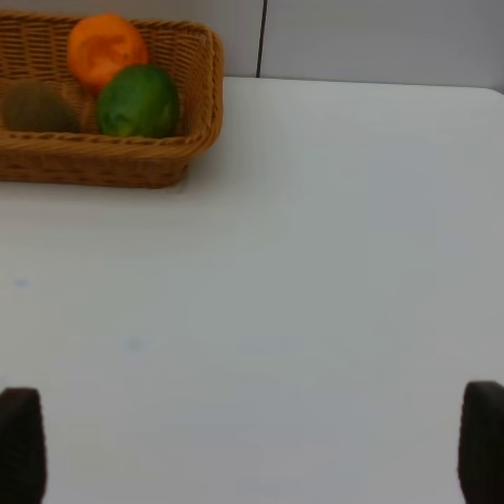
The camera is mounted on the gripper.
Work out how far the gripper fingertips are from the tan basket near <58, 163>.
42.4 cm in a straight line.
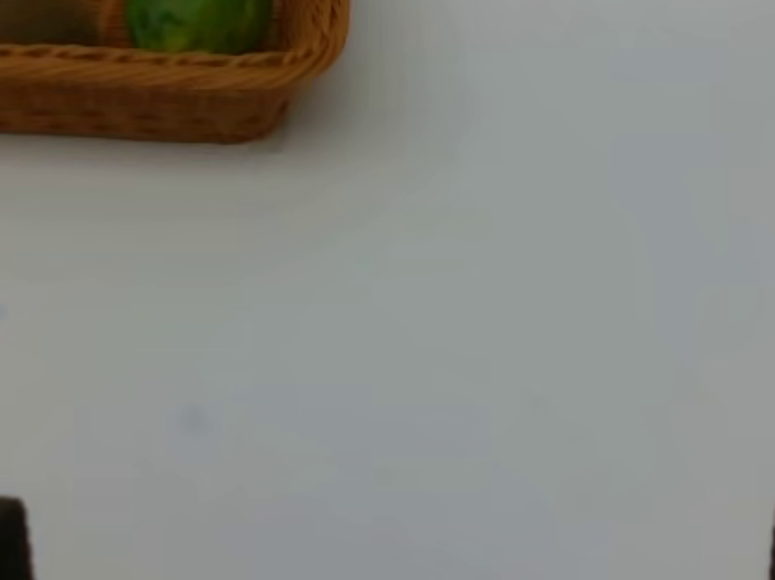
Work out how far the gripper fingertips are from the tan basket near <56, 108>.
43.1 cm in a straight line.
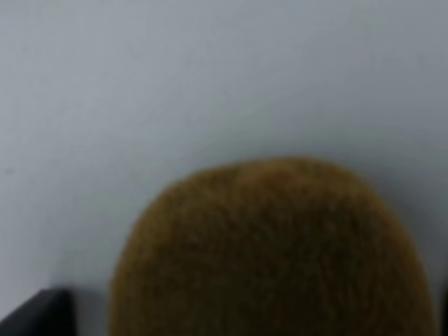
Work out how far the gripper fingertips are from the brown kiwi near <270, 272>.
3.3 cm in a straight line.
